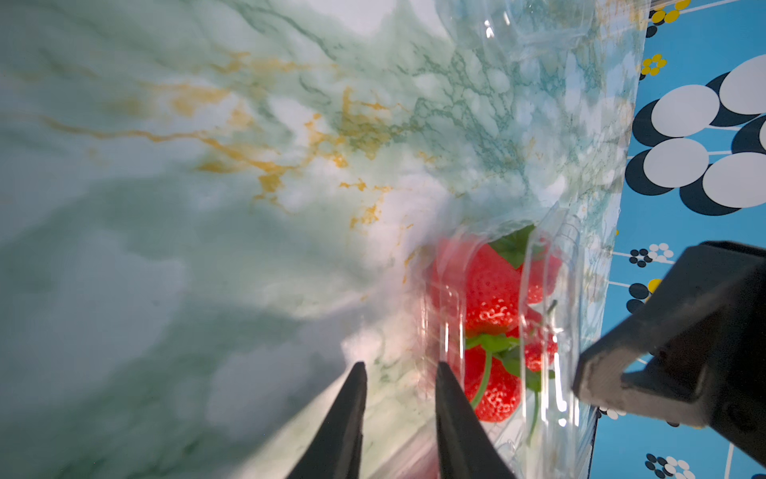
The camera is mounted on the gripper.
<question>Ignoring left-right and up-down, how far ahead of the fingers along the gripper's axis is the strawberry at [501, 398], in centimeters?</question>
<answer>0.8 centimeters</answer>
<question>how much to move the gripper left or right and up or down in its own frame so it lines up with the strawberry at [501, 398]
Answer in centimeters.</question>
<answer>4.5 centimeters right, 2.5 centimeters down</answer>
